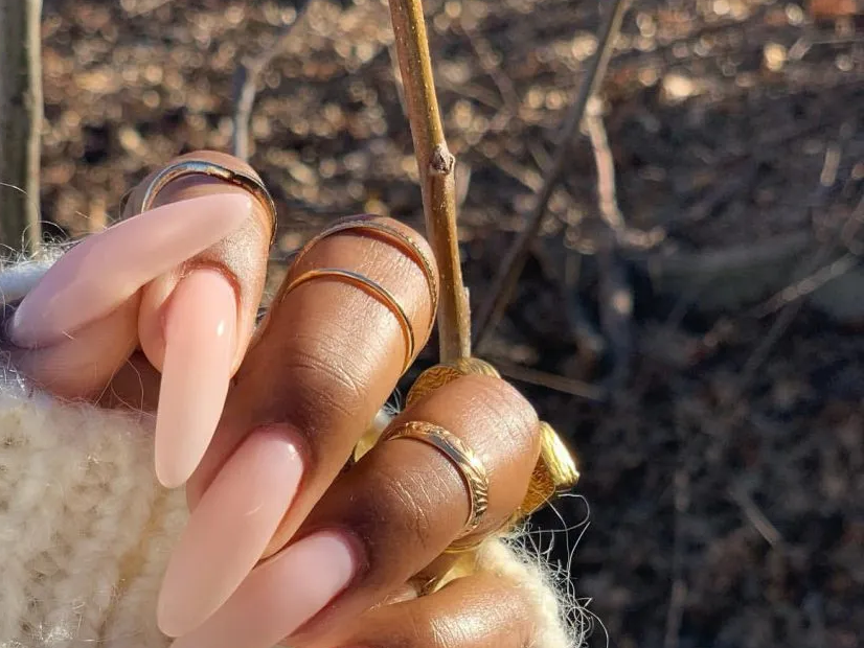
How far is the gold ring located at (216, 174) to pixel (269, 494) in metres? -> around 0.047 meters
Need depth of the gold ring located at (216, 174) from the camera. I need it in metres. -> around 0.226 meters
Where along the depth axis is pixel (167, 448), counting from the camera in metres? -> around 0.207 meters
